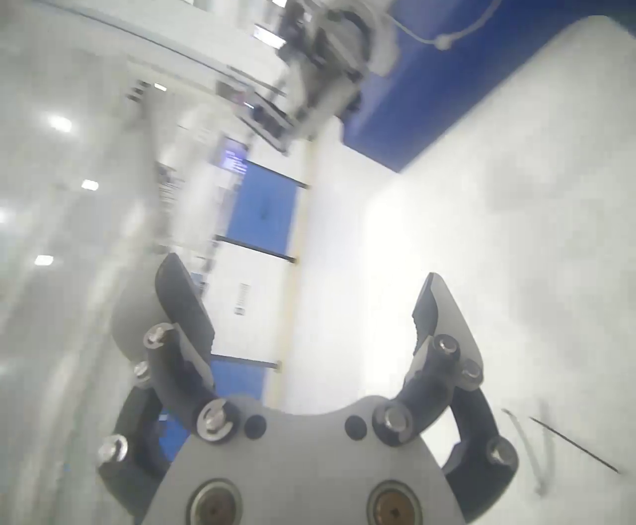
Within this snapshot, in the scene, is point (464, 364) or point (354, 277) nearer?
point (464, 364)

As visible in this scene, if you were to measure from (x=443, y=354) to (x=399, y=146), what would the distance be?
2.324 ft

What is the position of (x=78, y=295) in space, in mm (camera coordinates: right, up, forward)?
(-4165, -604, 4063)

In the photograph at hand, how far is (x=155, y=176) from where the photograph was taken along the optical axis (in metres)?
4.486

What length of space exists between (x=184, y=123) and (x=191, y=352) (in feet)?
18.726

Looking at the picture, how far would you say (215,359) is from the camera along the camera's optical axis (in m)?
2.658

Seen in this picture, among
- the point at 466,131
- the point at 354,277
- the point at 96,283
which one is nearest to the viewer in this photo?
the point at 466,131

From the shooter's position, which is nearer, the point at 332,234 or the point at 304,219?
the point at 332,234

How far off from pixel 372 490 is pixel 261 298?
320.3cm

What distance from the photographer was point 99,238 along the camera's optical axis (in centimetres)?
416.0

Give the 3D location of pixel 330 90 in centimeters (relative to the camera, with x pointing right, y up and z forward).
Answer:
(1.5, 12.3, 16.7)

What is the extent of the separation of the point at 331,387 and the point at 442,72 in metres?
1.933

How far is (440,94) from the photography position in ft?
1.720

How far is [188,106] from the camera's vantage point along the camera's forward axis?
4228 mm

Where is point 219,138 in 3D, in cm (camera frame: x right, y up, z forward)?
(-180.3, 248.4, 472.6)

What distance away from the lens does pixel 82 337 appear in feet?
12.905

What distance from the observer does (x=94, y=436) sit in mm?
3568

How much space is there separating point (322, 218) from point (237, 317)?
1.650 m

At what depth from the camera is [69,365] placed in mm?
3723

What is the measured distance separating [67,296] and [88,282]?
39.6 centimetres

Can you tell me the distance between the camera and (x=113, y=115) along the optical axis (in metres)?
4.049

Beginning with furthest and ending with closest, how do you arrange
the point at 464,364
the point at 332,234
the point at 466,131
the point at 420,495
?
the point at 332,234, the point at 466,131, the point at 464,364, the point at 420,495

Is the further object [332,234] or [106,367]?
[106,367]
